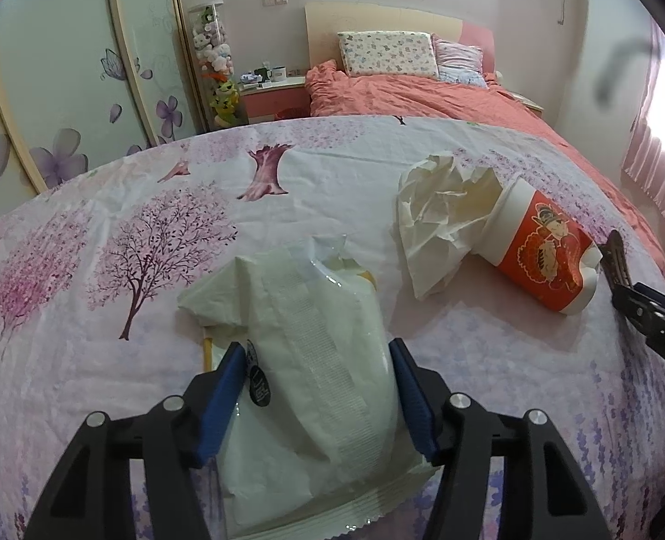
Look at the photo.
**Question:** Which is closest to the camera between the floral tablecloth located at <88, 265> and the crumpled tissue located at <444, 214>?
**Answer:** the crumpled tissue

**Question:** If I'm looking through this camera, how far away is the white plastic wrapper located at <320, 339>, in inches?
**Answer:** 3.8 inches

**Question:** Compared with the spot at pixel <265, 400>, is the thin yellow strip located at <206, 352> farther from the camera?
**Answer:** yep

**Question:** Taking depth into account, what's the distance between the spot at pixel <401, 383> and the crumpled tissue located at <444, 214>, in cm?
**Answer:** 8.7 centimeters

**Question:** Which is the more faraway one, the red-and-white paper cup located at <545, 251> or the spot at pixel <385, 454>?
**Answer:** the red-and-white paper cup located at <545, 251>

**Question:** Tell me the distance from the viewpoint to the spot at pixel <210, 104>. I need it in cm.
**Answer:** 166.2 centimeters

